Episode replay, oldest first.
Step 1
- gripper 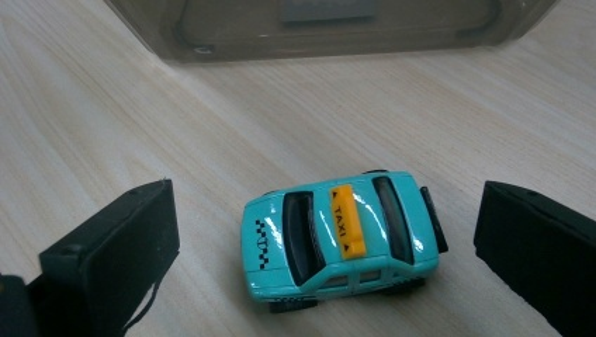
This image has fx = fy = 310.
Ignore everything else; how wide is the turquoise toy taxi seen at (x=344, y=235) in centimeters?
3.8 cm.
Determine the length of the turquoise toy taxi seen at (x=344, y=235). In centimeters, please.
6.6 cm.
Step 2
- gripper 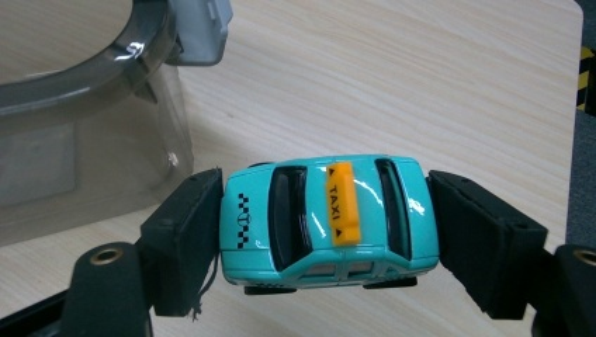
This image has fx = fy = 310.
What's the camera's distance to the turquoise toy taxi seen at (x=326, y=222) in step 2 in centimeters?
7.4 cm.
